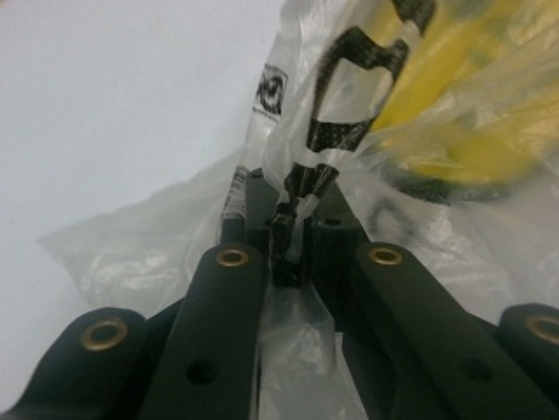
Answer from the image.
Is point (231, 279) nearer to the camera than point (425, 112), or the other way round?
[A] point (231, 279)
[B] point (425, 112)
[A] point (231, 279)
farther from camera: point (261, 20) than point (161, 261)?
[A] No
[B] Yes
[B] Yes
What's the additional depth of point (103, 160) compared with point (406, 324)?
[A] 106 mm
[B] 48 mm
[A] 106 mm
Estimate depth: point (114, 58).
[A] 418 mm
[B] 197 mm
[B] 197 mm
